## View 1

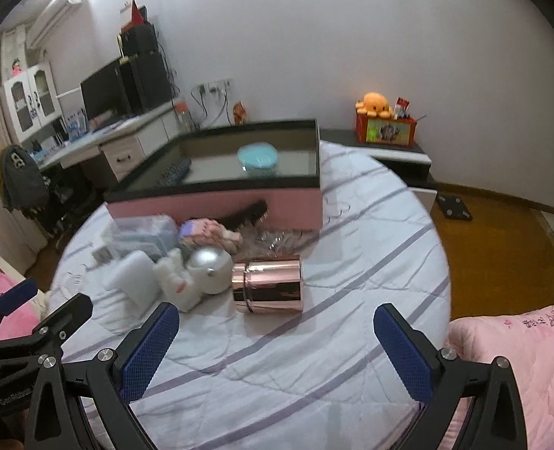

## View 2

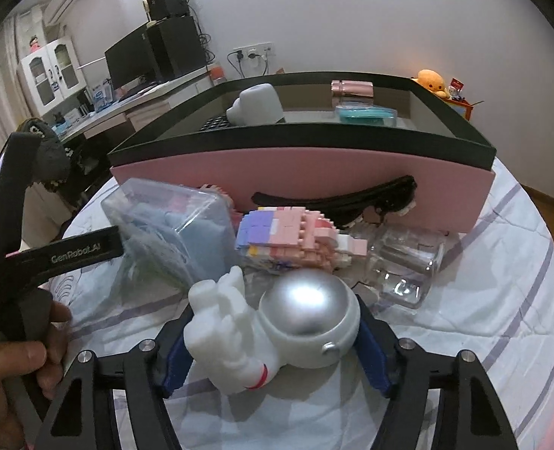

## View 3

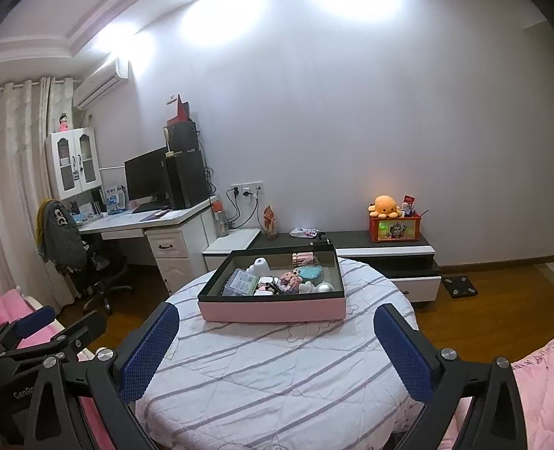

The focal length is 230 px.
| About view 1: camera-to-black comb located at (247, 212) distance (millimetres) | 228 |
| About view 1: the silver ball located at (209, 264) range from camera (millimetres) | 188 |
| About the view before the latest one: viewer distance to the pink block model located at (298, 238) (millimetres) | 95 |
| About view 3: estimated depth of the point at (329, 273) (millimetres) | 556 |
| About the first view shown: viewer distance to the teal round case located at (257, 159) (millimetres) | 308 |
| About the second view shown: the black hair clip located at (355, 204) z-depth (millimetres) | 117 |
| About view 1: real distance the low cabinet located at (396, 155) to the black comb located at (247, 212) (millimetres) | 1099 |
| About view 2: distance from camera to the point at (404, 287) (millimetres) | 112 |
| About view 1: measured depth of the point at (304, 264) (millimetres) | 220 |
